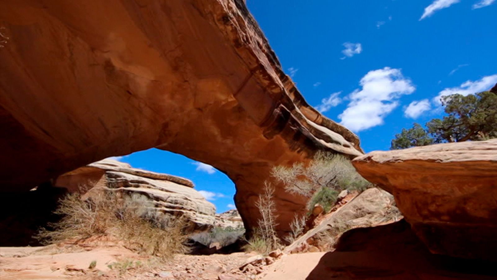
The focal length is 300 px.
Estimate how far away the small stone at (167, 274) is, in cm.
489.8
